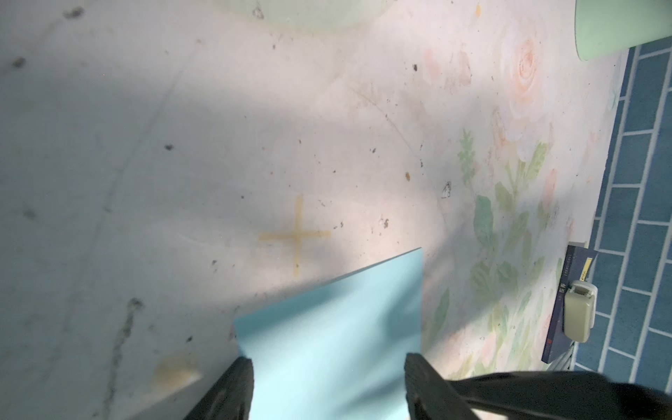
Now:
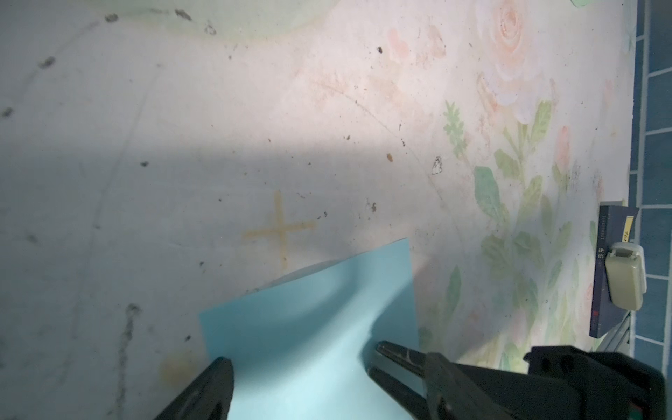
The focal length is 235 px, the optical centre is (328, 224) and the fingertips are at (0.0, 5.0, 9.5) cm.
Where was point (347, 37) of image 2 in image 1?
[388, 49]
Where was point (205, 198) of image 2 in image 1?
[228, 193]
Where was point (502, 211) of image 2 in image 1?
[493, 241]
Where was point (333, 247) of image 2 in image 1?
[344, 259]
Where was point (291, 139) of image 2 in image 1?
[321, 144]
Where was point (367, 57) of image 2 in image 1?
[403, 73]
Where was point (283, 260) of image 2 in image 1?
[295, 267]
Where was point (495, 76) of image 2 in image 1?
[507, 112]
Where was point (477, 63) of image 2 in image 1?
[495, 97]
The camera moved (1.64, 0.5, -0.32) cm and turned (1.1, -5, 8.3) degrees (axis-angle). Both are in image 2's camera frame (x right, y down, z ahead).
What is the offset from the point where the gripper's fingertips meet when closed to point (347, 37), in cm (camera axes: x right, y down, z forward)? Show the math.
Same point in image 1: (388, 49)
Lens distortion: small
With the camera's turn undone = (388, 49) rotated by (-1.1, 5, -8.3) degrees = (383, 44)
Disparity in x = 383 - 347 = 36 px
Pixels from centre = 383 - 328 = 55 px
Depth = (focal length * move right - pixels from centre * move ahead) / disparity = (235 * 1.64 - 55 * (-0.32)) / 36 = (385.4 - (-17.6)) / 36 = 403 / 36 = 11.2 cm
Right of the camera ≈ 0.9 cm
Down from the camera ≈ -8.4 cm
From the fingertips = (right, down, depth) - fingertips = (0.9, -8.4, 11.2) - (0.0, 5.0, 9.5) = (0.9, -13.4, 1.7) cm
Between the fingers? no
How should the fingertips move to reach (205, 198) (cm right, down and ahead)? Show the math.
Same point in image 1: (228, 193)
Lens distortion: small
With the camera's turn undone = (228, 193) rotated by (-1.1, 5, -8.3) degrees = (249, 211)
Disparity in x = 249 - 205 = 44 px
Pixels from centre = 249 - 328 = -79 px
Depth = (focal length * move right - pixels from centre * move ahead) / disparity = (235 * 1.64 - (-79) * (-0.32)) / 44 = (385.4 - 25.28) / 44 = 360.12 / 44 = 8.2 cm
Right of the camera = (x - centre x) * depth / focal length = (205 - 328) * 8.2 / 235 = -4.3 cm
Down from the camera = (y - centre y) * depth / focal length = (198 - 224) * 8.2 / 235 = -0.9 cm
From the fingertips = (right, down, depth) - fingertips = (-4.3, -0.9, 8.2) - (0.0, 5.0, 9.5) = (-4.3, -5.9, -1.3) cm
Between the fingers? no
